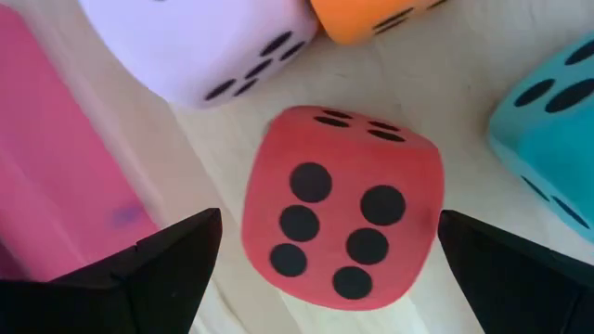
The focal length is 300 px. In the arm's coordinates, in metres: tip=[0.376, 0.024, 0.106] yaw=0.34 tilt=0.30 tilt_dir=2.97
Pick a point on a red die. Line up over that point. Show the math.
Red die: at (364, 258)
Spot straight below the gripper: (355, 167)
Error right in the picture ≈ 0.013 m
Error up in the picture ≈ -0.026 m
Picture right, in the arm's axes = (cos(yaw), sin(yaw)) = (cos(0.34), sin(0.34)) = (0.943, 0.333)
Picture up, in the arm's axes = (-sin(yaw), cos(yaw)) = (-0.333, 0.943)
Move = error right × picture right + error up × picture up = 0.013 × (0.943, 0.333) + (-0.026) × (-0.333, 0.943) = (0.021, -0.020) m
Target = tip + move = (0.376, 0.024) + (0.021, -0.020) = (0.397, 0.004) m
Distance to move = √(0.021² + (-0.020)²) = 0.029 m
Already lined up (within 0.02 m)? 0.029 ≥ 0.02, so no
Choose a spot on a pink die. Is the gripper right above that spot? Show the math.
Pink die: at (199, 49)
Spot straight below the gripper: (355, 167)
Error right in the picture ≈ -0.061 m
Error up in the picture ≈ 0.066 m
Picture right, in the arm's axes = (cos(yaw), sin(yaw)) = (cos(0.34), sin(0.34)) = (0.943, 0.333)
Picture up, in the arm's axes = (-sin(yaw), cos(yaw)) = (-0.333, 0.943)
Move = error right × picture right + error up × picture up = -0.061 × (0.943, 0.333) + 0.066 × (-0.333, 0.943) = (-0.080, 0.042) m
Target = tip + move = (0.376, 0.024) + (-0.080, 0.042) = (0.296, 0.066) m
Distance to move = √((-0.080)² + 0.042²) = 0.090 m
Lined up (within 0.02 m)? 0.090 ≥ 0.02, so no
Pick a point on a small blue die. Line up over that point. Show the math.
Small blue die: at (541, 128)
Spot straight below the gripper: (355, 167)
Error right in the picture ≈ 0.085 m
Error up in the picture ≈ 0.031 m
Picture right, in the arm's axes = (cos(yaw), sin(yaw)) = (cos(0.34), sin(0.34)) = (0.943, 0.333)
Picture up, in the arm's axes = (-sin(yaw), cos(yaw)) = (-0.333, 0.943)
Move = error right × picture right + error up × picture up = 0.085 × (0.943, 0.333) + 0.031 × (-0.333, 0.943) = (0.070, 0.058) m
Target = tip + move = (0.376, 0.024) + (0.070, 0.058) = (0.446, 0.082) m
Distance to move = √(0.070² + 0.058²) = 0.091 m
Already lined up (within 0.02 m)? 0.091 ≥ 0.02, so no
